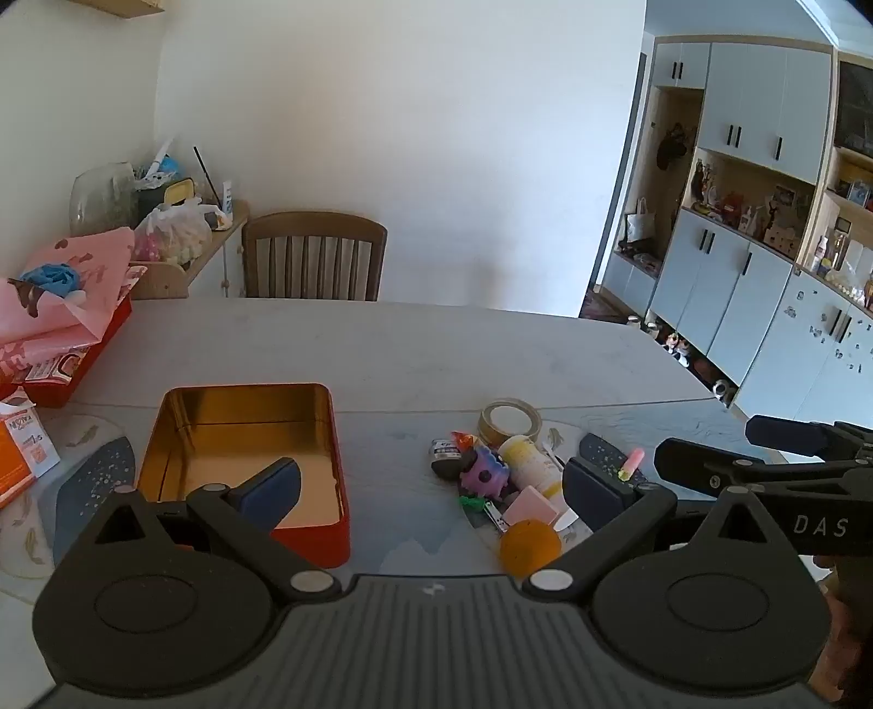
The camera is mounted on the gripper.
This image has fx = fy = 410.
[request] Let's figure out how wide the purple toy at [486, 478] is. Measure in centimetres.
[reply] About 4.0 cm.
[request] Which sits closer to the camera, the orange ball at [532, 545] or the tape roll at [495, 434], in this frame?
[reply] The orange ball.
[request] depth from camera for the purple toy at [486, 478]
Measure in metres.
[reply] About 0.369 m.
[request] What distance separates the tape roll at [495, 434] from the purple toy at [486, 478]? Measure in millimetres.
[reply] About 100 mm.
